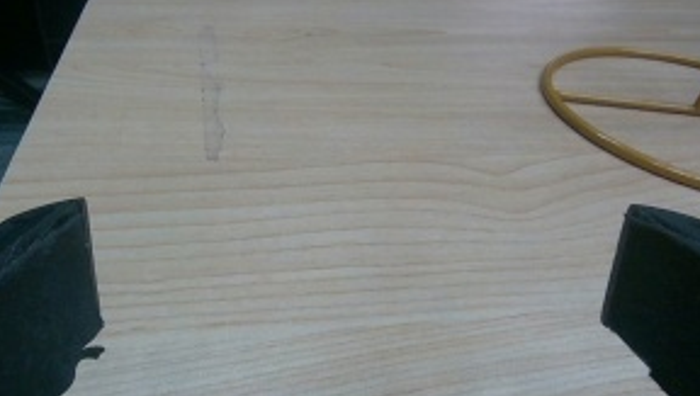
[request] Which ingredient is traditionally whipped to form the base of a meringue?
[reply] Egg whites
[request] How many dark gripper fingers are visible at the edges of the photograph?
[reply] Two fingers
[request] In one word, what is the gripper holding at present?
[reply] Nothing
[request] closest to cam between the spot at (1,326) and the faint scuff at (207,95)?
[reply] The spot at (1,326).
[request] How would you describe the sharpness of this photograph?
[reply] The image is somewhat soft and lacks fine detail.
